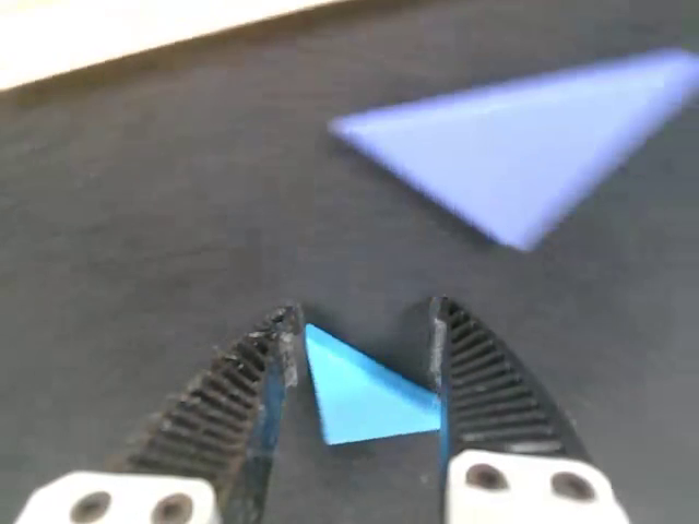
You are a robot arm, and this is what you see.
**So how far away from us is the light blue triangle at (367, 397) in this picture?**
12.9 centimeters

**What is the distance between pixel (636, 124) and pixel (518, 153), measured point to point?**
2.3 centimeters

**Let me know the depth of pixel (636, 124).**
9.7 centimeters

**Report the depth value at pixel (518, 153).**
10.0 centimeters

**Camera distance of pixel (208, 413)?**
9.0 centimeters

**Give the depth of pixel (228, 326) relative to the camera.**
12.6 centimeters

**What depth does the camera see pixel (67, 221) at?**
11.1 centimeters

